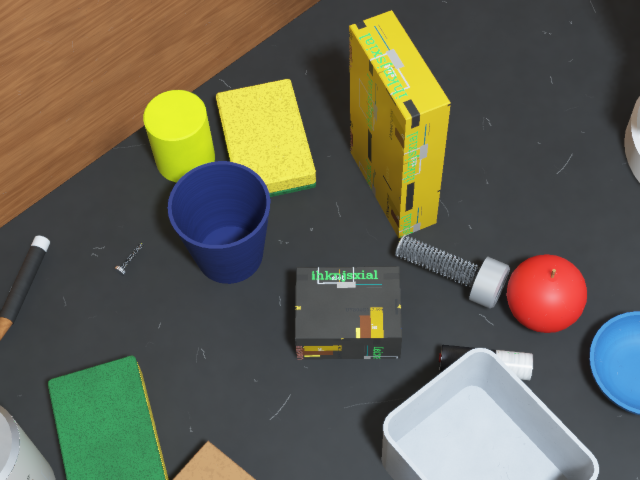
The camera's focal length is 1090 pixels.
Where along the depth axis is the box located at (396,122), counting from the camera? 79.3 cm.
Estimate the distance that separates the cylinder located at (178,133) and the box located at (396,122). 20.1 cm.
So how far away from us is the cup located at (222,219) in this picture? 91.5 cm.
